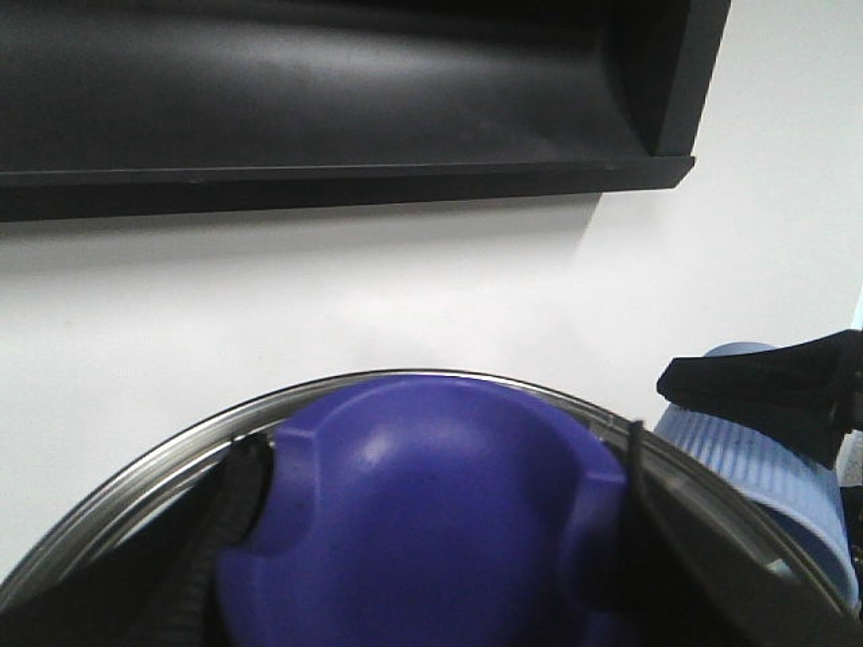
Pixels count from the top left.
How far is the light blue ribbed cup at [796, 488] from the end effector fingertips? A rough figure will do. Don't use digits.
Seventeen centimetres.
